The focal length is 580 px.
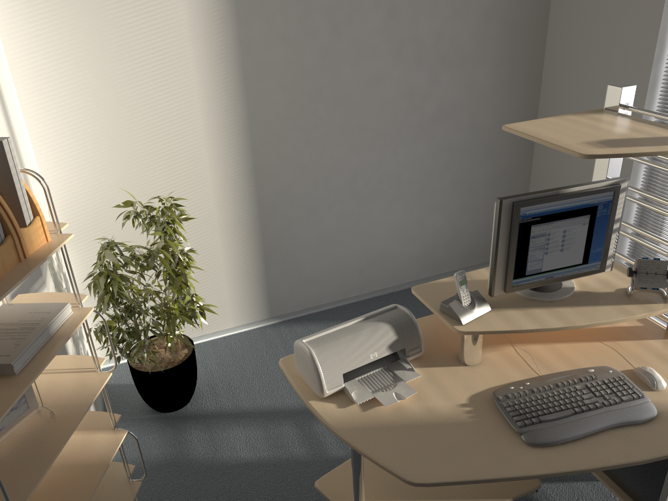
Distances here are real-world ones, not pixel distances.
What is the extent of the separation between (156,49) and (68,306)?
1560mm

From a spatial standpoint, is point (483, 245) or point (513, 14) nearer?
point (513, 14)

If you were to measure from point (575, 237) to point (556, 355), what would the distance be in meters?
0.43

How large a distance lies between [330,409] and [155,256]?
109cm

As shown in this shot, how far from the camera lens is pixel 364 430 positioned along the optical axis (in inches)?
70.7

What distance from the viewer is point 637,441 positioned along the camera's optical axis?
1704mm

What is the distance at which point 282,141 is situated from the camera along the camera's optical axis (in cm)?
322

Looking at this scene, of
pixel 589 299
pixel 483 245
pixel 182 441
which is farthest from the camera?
pixel 483 245

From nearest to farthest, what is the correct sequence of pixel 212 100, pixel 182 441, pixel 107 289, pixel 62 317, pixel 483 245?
1. pixel 62 317
2. pixel 107 289
3. pixel 182 441
4. pixel 212 100
5. pixel 483 245

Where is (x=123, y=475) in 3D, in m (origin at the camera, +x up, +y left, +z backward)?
(-0.83, 0.77, -2.13)

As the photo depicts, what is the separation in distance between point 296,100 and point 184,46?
2.11ft

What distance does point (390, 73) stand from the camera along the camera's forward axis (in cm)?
330

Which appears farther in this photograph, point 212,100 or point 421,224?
point 421,224

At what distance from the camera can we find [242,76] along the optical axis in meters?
2.99

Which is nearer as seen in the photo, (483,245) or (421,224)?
(421,224)

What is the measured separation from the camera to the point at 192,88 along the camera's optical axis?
9.57ft

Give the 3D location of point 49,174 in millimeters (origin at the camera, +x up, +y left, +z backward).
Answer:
(371, 1388, -2826)

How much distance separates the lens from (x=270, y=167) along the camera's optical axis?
3253 mm

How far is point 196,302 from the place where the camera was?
2871 millimetres

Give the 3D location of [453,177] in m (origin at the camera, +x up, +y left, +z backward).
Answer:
(0.47, -0.77, -3.77)

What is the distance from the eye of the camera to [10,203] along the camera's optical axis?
1514mm

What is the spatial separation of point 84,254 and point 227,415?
113 cm

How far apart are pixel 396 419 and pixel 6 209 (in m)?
1.26
